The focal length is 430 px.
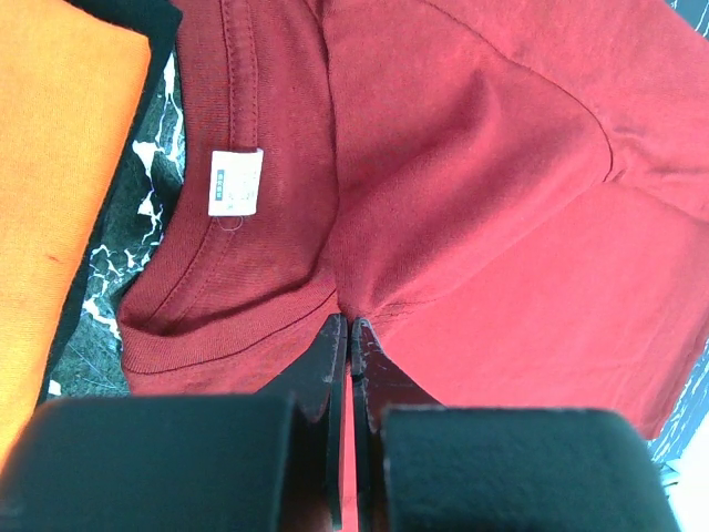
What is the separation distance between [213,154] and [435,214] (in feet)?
0.339

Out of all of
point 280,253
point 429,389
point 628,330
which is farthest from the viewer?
point 628,330

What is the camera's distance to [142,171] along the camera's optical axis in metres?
0.156

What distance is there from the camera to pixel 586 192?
0.290 m

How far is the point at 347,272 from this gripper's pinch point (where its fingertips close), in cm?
4.2

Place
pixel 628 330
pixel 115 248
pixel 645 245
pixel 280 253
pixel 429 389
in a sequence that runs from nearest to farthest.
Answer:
pixel 115 248, pixel 280 253, pixel 429 389, pixel 645 245, pixel 628 330

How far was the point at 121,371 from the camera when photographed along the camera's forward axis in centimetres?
17.9

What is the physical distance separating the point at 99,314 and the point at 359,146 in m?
0.128

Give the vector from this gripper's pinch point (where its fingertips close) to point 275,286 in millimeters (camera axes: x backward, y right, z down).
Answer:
(-46, -35, -12)

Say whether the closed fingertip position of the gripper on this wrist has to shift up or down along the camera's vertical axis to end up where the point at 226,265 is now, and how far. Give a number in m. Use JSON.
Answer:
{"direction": "up", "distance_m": 0.021}

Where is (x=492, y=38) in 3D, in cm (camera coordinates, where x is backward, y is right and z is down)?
(-20.8, 6.6, -11.3)

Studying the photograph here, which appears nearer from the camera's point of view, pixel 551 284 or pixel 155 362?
pixel 155 362

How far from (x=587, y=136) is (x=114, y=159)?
24.8cm

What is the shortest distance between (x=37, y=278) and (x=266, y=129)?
3.61 inches

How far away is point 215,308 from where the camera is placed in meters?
0.184

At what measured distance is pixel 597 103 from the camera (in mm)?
256

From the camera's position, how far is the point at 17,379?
128 millimetres

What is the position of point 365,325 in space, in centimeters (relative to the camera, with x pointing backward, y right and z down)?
(-13.0, 0.3, 1.7)

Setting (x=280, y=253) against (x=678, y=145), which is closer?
(x=280, y=253)

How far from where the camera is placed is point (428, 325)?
0.263 metres

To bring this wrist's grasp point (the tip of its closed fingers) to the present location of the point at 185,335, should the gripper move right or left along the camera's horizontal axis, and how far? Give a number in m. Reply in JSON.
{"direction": "left", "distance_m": 0.068}

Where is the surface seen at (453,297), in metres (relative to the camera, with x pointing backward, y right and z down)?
(-0.263, 0.059, 0.017)

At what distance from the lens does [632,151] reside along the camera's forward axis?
0.942 feet

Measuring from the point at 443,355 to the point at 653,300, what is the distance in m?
0.262

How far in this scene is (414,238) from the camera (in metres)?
0.198
